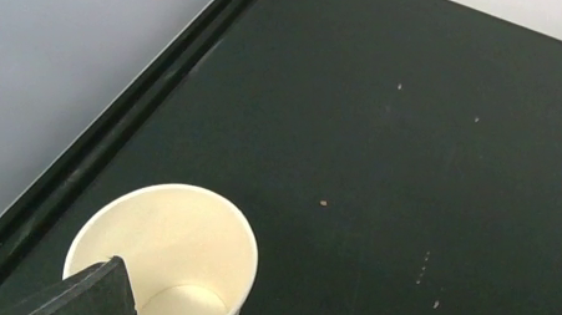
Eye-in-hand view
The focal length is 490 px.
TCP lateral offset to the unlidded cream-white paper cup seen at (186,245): Left 10.2 centimetres.
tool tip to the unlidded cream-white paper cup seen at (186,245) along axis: 15.7 centimetres.
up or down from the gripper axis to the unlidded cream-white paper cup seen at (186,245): Down.
